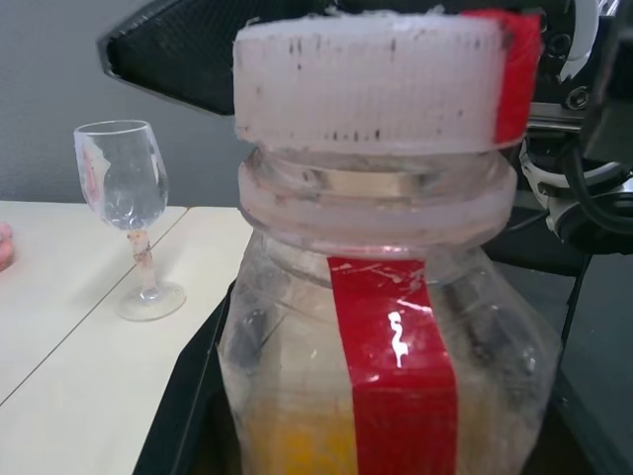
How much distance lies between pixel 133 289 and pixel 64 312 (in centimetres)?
6.7

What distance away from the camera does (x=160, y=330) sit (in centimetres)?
37.6

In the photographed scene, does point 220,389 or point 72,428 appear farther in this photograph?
point 72,428

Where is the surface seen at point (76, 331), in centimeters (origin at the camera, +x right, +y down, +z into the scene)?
(-22.8, 8.7, 37.1)

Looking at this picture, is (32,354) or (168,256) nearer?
(32,354)

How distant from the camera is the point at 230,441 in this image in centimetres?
6.4

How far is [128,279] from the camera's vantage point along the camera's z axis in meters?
0.452

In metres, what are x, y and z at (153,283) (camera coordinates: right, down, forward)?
(-0.173, 0.047, 0.419)

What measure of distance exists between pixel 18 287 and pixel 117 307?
5.30 inches

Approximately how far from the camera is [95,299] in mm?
416

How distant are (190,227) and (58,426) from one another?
1.096 feet

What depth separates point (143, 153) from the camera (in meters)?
0.330

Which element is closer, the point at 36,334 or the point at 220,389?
the point at 220,389

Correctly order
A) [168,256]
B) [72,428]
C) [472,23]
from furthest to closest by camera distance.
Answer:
[168,256]
[72,428]
[472,23]

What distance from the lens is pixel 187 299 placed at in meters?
0.421

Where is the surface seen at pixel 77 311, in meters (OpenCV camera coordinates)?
(-0.245, 0.073, 0.399)

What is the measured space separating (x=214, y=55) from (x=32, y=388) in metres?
0.351

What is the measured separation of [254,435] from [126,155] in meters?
0.313

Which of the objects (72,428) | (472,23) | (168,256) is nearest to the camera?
(472,23)

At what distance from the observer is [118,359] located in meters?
0.339

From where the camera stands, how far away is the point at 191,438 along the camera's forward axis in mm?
55

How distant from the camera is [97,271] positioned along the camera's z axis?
465mm

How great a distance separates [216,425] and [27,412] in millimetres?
316
